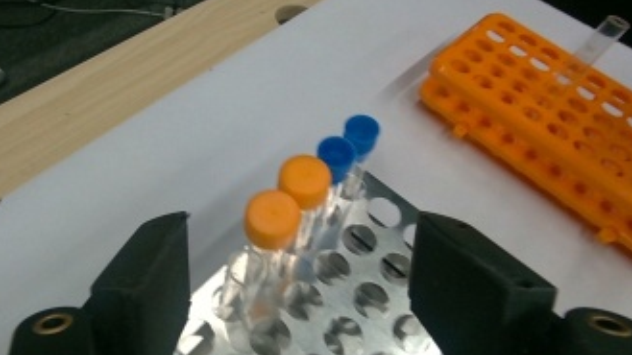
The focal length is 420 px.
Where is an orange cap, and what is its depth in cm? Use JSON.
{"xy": [273, 210], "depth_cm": 15.4}
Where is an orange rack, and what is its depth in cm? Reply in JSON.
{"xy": [579, 133], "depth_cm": 31.9}
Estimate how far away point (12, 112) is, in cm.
34.4
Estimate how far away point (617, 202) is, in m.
0.300
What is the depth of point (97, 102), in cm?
36.0
